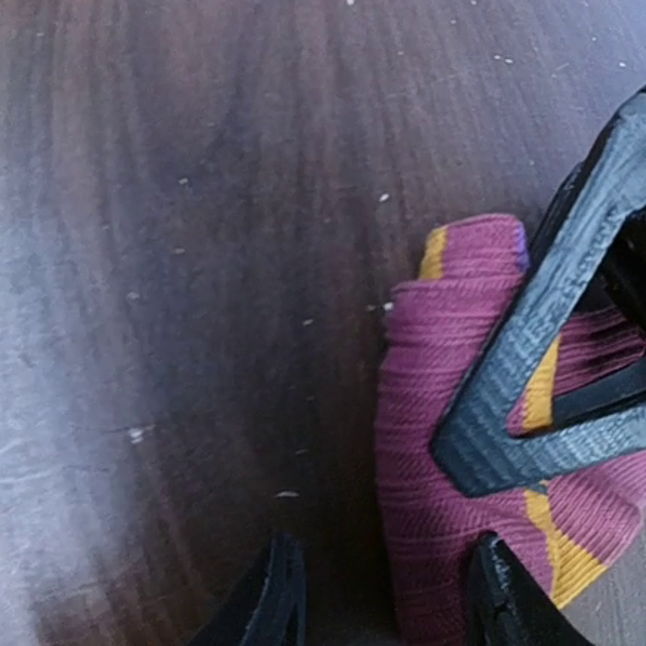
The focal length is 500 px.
Along the gripper's pointing direction, the half-rolled magenta sock lies ahead of the fingertips by 1.6 cm.
Measured sideways from the fingers, the position of the half-rolled magenta sock is 4.8 cm to the right.
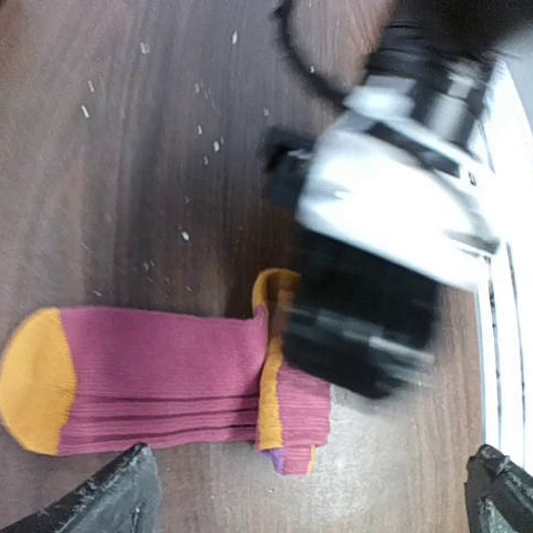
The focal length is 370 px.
Along the gripper's pointing direction, the sock at <93, 380> lies ahead of the fingertips by 5.9 cm.
Measured sideways from the fingers, the position of the sock at <93, 380> is 10.7 cm to the left.
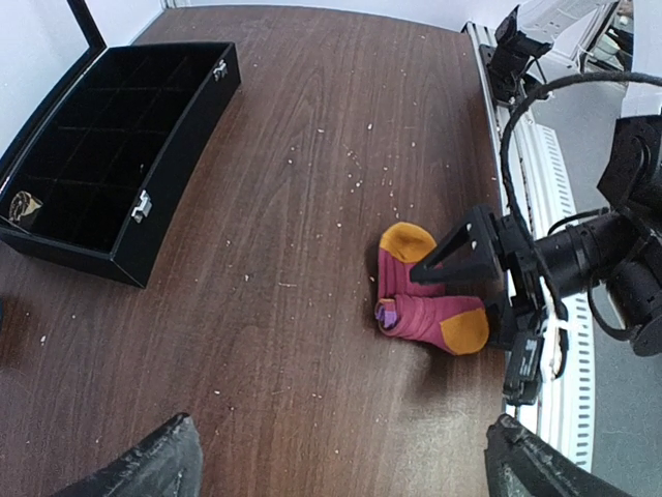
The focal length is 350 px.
Along the gripper's pointing direction, the half-rolled magenta sock at <451, 323> lies ahead of the fingertips by 20.4 cm.
Measured sideways from the fingers, the position of the half-rolled magenta sock at <451, 323> is 10.4 cm to the right.
